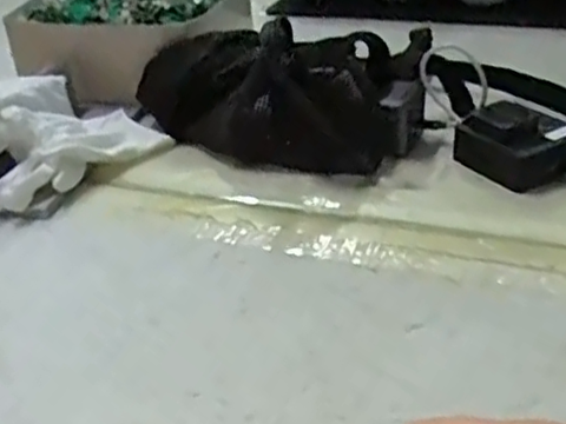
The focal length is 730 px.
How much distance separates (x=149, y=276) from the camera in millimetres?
493

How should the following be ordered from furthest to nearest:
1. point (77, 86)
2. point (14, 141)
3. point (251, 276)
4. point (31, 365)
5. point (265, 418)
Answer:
point (77, 86)
point (14, 141)
point (251, 276)
point (31, 365)
point (265, 418)

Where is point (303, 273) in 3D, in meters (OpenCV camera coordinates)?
(0.014, 0.042, 0.497)

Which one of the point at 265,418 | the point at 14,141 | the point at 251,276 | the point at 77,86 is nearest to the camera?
the point at 265,418

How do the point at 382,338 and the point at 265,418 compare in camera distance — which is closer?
the point at 265,418

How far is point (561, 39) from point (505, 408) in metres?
0.538

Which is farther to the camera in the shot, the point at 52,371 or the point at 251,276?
the point at 251,276

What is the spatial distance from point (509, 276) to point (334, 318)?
12.0cm

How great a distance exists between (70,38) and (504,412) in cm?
52.5

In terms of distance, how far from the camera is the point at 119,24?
69.1 cm

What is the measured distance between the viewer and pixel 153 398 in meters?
0.404

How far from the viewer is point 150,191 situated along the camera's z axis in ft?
1.960

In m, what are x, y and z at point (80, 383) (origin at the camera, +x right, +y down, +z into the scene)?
(-0.115, 0.098, 0.416)

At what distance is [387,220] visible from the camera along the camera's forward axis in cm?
54.2

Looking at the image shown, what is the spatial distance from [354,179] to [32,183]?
0.833 ft

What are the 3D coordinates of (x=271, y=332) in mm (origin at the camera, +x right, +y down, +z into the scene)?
(-7, 74, 446)

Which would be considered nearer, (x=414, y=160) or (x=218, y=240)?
(x=218, y=240)

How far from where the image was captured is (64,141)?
601 mm

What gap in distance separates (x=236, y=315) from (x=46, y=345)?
117 millimetres

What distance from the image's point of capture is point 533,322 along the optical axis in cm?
44.1

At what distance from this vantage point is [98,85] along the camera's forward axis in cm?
71.4

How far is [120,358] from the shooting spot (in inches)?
16.98

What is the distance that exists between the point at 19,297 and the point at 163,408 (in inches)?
5.61
